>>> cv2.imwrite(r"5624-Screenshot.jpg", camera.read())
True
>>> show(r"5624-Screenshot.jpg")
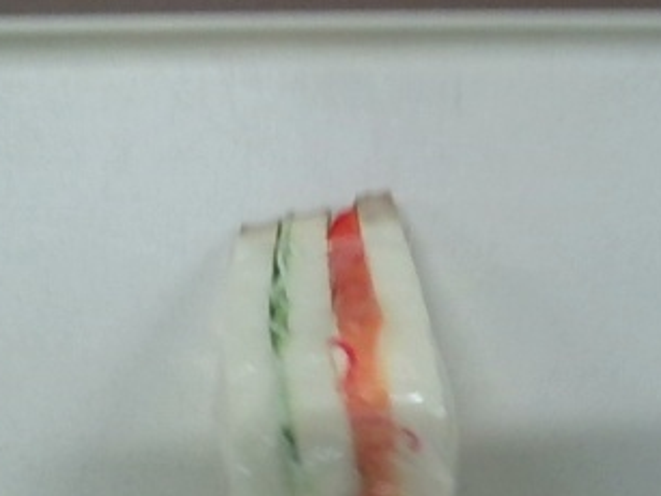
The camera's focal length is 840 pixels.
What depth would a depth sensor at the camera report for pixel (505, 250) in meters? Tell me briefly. I'd estimate 0.249 m.
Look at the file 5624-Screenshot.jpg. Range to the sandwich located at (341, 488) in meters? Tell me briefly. The depth is 0.160 m.
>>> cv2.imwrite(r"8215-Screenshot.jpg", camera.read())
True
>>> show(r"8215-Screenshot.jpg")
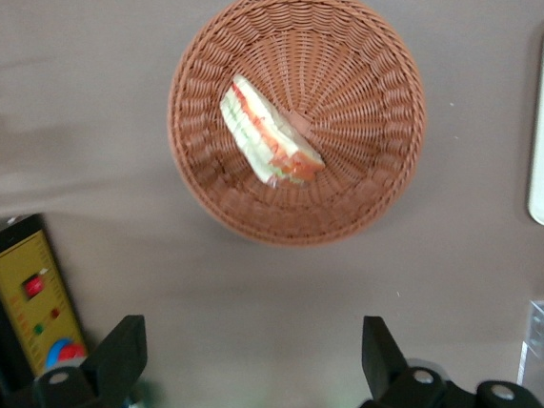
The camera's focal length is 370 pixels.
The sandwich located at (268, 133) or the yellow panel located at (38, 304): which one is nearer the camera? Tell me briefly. It looks like the sandwich is nearer.
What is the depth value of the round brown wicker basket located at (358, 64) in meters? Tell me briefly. 0.435 m or so.
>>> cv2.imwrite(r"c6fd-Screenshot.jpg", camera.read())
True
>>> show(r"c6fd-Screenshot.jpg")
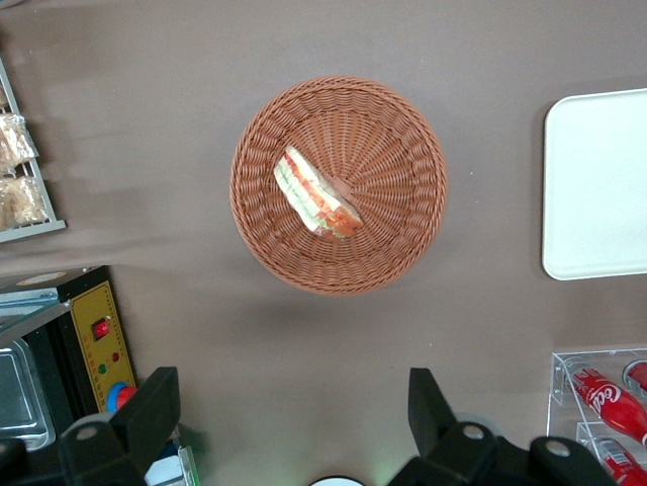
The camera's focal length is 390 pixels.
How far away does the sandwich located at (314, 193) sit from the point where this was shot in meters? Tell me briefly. Approximately 0.478 m.
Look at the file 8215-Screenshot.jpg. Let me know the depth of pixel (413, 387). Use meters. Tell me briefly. Estimated at 0.098 m.
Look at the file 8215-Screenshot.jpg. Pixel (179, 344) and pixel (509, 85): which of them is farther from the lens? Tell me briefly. Pixel (179, 344) is more distant.
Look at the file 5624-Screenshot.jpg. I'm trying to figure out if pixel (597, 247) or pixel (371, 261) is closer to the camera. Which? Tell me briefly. Pixel (371, 261) sits closer.
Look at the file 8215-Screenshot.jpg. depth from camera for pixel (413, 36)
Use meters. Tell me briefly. Maybe 0.433 m.
